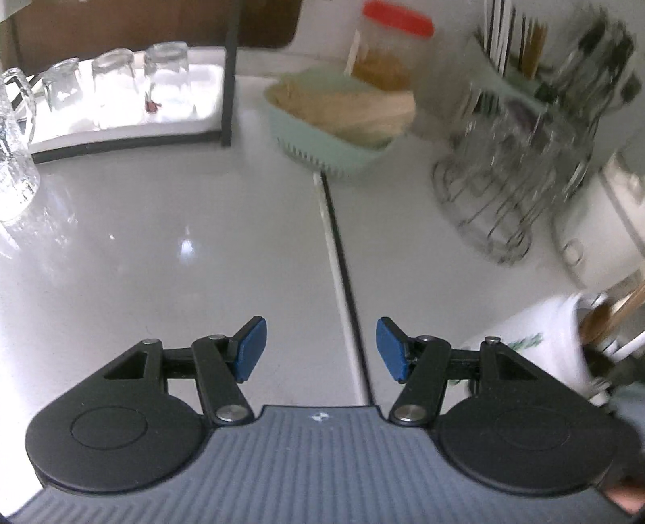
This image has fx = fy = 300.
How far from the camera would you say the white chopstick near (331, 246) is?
26.3 centimeters
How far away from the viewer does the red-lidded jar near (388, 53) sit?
29.6 centimeters
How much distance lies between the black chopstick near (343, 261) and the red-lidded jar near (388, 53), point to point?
25.5 centimeters
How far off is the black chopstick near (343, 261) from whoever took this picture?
25.8 centimeters
